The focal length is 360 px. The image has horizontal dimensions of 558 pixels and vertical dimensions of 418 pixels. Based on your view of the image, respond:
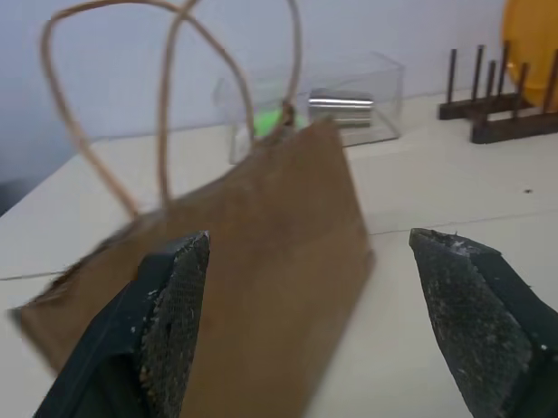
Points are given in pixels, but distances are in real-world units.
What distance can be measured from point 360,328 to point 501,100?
45.3 cm

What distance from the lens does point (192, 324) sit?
8.8 centimetres

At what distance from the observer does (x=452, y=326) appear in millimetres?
80

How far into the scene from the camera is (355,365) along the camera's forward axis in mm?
212

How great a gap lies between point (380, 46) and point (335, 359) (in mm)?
545

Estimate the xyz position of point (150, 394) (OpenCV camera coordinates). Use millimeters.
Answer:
(-23, 33, 63)

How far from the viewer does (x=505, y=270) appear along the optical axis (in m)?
0.070

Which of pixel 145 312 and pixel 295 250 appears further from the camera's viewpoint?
pixel 295 250

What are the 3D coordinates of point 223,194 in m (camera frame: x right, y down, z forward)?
(-0.026, -0.007, 0.171)

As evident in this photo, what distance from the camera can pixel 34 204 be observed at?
1.647ft

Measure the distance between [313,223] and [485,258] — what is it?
0.495ft

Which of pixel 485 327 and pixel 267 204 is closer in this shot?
pixel 485 327

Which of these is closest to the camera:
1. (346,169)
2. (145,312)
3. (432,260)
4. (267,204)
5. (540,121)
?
(145,312)

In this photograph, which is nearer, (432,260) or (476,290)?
(476,290)

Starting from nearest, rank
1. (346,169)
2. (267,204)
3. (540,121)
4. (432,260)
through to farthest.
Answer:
1. (432,260)
2. (267,204)
3. (346,169)
4. (540,121)

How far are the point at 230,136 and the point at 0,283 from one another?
0.308 meters

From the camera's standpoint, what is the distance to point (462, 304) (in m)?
0.076

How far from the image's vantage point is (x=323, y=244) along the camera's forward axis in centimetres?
23.0

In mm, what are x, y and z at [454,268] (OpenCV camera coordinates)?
(39, 13, 79)

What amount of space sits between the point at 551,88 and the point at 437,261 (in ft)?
1.505

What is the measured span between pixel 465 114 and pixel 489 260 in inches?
20.26

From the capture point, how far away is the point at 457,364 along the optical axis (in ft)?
0.257

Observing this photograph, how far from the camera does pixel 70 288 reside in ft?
0.374
